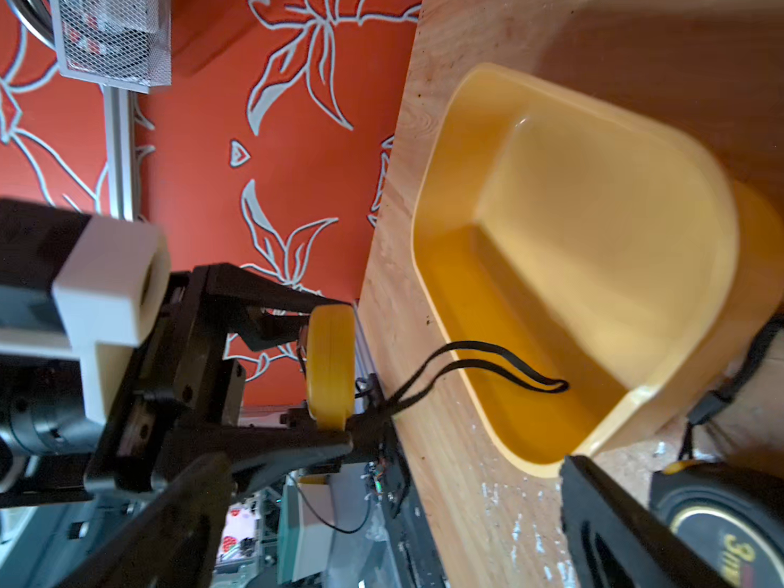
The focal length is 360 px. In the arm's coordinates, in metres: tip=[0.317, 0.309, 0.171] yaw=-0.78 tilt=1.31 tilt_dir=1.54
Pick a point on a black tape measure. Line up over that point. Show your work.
Black tape measure: pixel (777, 544)
Going straight down, the gripper lands at: (748, 453)
Gap right in the image ≈ 0.019 m
Gap up in the image ≈ -0.021 m
Image right, in the arm's axes = (cos(yaw), sin(yaw)) = (cos(-0.78), sin(-0.78)) = (0.711, -0.703)
Image up, in the arm's axes = (-sin(yaw), cos(yaw)) = (0.703, 0.711)
Move = gap right × image right + gap up × image up = 0.019 × (0.711, -0.703) + (-0.021) × (0.703, 0.711) = (-0.001, -0.028) m
New position = tip + move = (0.317, 0.309) + (-0.001, -0.028) = (0.316, 0.281) m
Length of the move = √((-0.001)² + (-0.028)²) = 0.028 m
Lined up before moving (within 0.02 m)? 0.028 ≥ 0.02, so no
